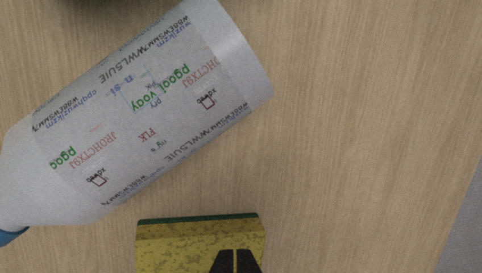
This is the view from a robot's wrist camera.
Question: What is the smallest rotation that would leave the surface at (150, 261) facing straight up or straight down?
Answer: 0 degrees.

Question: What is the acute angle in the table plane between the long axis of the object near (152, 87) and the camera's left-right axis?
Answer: 33 degrees.

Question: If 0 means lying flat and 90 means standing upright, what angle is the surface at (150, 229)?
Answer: 90 degrees.

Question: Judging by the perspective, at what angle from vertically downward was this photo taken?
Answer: 26 degrees.

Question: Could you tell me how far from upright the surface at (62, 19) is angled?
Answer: 90 degrees.

